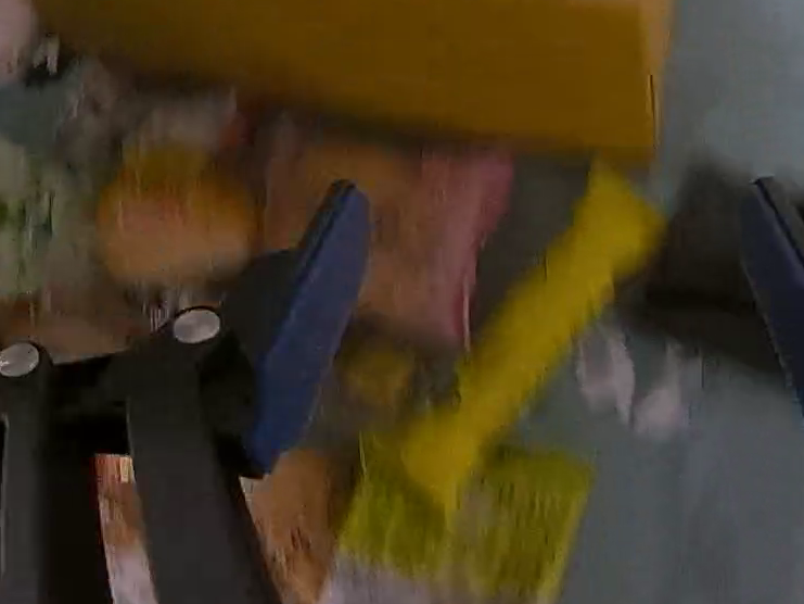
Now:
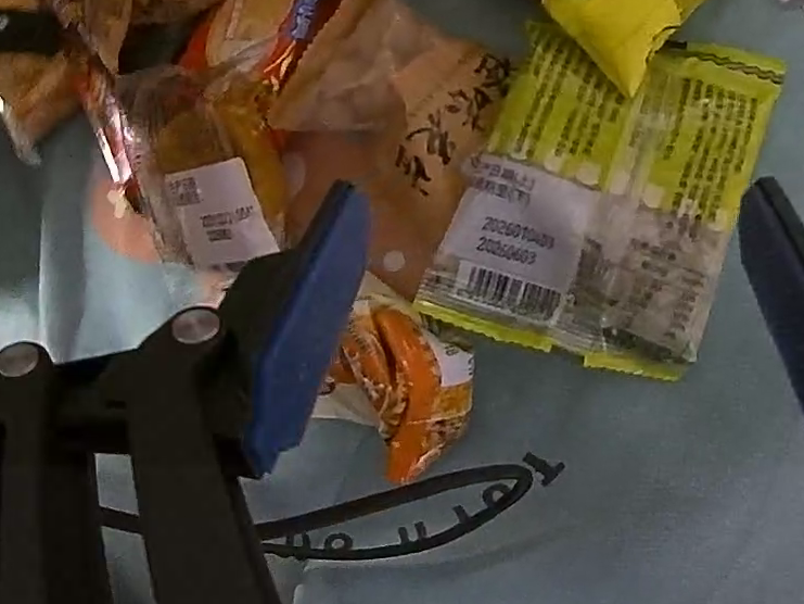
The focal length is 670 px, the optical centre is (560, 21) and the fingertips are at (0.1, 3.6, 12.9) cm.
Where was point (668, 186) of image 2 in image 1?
[490, 576]
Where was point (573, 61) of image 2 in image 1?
[399, 485]
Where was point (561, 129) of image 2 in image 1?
[395, 539]
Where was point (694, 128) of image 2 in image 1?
[510, 529]
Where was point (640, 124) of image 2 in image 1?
[461, 532]
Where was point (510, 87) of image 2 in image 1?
[351, 503]
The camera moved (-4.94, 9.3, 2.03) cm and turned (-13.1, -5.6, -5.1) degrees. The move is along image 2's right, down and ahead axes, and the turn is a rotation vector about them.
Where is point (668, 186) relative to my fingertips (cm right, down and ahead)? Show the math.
Match in image 1: (490, 576)
Lens distortion: too large to triangulate
Depth by eye ≈ 18.0 cm
Right of the camera ≈ 3.0 cm
Down from the camera ≈ 4.6 cm
From the fingertips = (right, down, depth) - fingertips = (3.0, 4.6, 18.0) - (0.1, 3.6, 12.9) = (2.9, 1.0, 5.1) cm
Between the fingers? no
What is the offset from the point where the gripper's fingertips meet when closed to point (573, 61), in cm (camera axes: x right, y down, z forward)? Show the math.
Match in image 1: (399, 485)
Lens distortion: too large to triangulate
Depth by eye ≈ 19.3 cm
Right of the camera = (x - centre x) * depth / focal length = (573 - 560) * 19.3 / 670 = 0.4 cm
Down from the camera = (y - centre y) * depth / focal length = (61 - 21) * 19.3 / 670 = 1.2 cm
From the fingertips = (right, down, depth) - fingertips = (0.4, 1.2, 19.3) - (0.1, 3.6, 12.9) = (0.3, -2.4, 6.4) cm
Between the fingers? no
